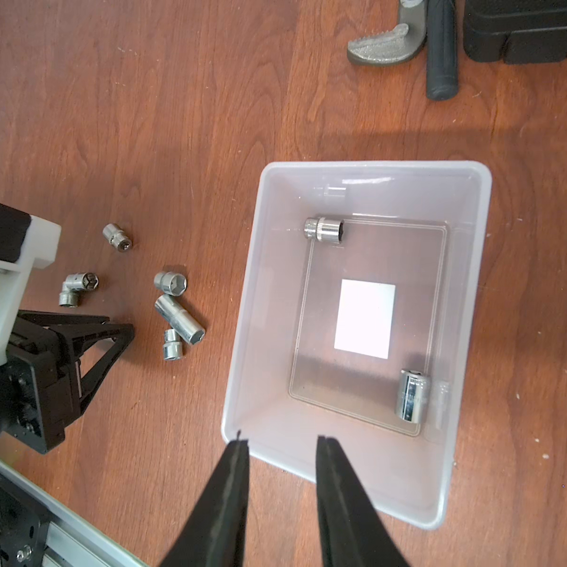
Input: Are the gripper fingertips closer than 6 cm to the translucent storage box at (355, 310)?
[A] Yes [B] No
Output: [B] No
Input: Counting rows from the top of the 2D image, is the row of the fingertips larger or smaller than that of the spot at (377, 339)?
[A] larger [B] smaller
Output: [A] larger
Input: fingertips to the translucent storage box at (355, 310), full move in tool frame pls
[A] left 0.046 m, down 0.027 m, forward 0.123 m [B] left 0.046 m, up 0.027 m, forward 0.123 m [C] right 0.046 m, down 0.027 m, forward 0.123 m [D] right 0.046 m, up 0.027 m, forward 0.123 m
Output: [C] right 0.046 m, down 0.027 m, forward 0.123 m
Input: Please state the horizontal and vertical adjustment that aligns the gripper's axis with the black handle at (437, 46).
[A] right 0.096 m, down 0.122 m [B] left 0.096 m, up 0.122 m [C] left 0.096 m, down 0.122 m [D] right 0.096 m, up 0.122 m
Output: [D] right 0.096 m, up 0.122 m
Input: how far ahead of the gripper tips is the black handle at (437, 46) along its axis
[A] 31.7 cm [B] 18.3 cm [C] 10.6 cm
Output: [B] 18.3 cm
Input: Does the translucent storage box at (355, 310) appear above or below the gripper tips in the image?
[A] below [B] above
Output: [B] above
